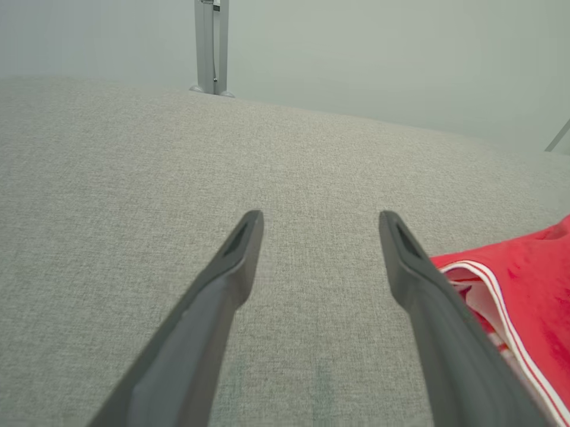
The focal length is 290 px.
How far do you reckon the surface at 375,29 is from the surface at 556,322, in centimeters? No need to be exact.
About 62 cm apart.
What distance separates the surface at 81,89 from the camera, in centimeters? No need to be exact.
Estimated at 35 cm.
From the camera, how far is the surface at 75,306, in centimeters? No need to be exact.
Around 17 cm.
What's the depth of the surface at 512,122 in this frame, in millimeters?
It's 701 mm away.
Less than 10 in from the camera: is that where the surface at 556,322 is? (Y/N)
Y.
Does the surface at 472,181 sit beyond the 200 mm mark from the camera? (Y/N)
Y.
